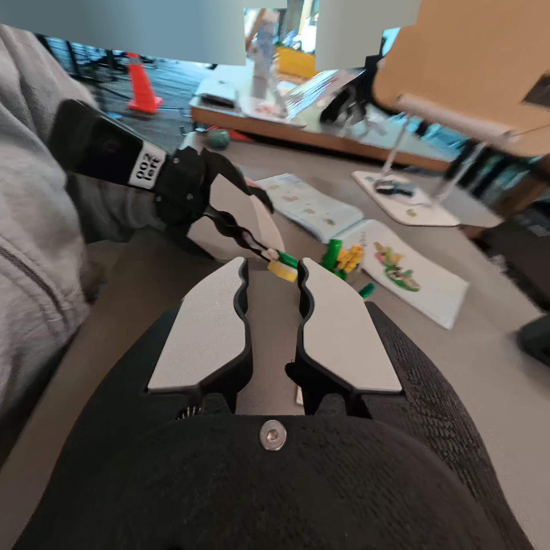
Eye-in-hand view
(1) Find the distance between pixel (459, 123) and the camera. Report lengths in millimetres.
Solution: About 395 millimetres
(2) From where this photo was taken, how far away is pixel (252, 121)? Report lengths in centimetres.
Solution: About 56.6 centimetres
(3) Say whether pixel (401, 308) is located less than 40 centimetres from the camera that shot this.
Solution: Yes
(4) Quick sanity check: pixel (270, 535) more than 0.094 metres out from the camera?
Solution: No
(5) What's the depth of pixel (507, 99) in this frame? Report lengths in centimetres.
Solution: About 36.7 centimetres
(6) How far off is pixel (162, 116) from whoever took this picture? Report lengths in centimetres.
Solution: About 267.2 centimetres
